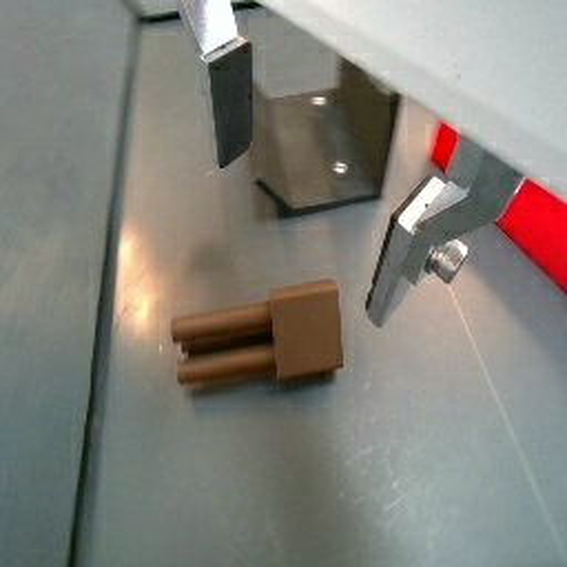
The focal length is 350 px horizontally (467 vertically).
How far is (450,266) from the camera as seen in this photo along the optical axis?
0.10 metres

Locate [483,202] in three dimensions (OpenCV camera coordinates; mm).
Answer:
(52, -16, 87)

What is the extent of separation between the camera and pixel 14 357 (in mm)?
193

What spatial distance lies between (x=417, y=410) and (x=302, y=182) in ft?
0.53

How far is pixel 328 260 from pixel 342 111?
13.3cm

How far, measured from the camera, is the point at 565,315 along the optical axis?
0.773 feet

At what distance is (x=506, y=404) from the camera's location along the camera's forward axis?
210mm

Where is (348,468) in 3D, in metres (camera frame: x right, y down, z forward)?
(0.041, 0.078, 0.198)

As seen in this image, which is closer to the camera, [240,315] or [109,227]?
[240,315]

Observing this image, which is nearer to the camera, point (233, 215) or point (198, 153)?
point (233, 215)

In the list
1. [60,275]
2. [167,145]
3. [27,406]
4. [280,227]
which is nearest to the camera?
[27,406]

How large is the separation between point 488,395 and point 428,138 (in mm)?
190

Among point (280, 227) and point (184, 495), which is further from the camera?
point (280, 227)

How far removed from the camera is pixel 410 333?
0.23m

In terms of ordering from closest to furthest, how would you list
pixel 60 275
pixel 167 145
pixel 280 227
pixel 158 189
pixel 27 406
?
pixel 27 406, pixel 60 275, pixel 280 227, pixel 158 189, pixel 167 145

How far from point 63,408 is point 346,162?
0.820ft

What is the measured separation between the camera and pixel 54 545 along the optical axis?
17.2 centimetres

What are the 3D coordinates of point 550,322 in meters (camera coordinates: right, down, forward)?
(0.186, 0.019, 0.234)

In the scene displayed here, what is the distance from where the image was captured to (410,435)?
8.05 inches

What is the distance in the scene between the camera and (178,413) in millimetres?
216

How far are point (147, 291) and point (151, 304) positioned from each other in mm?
11

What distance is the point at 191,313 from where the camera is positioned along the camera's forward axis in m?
0.25
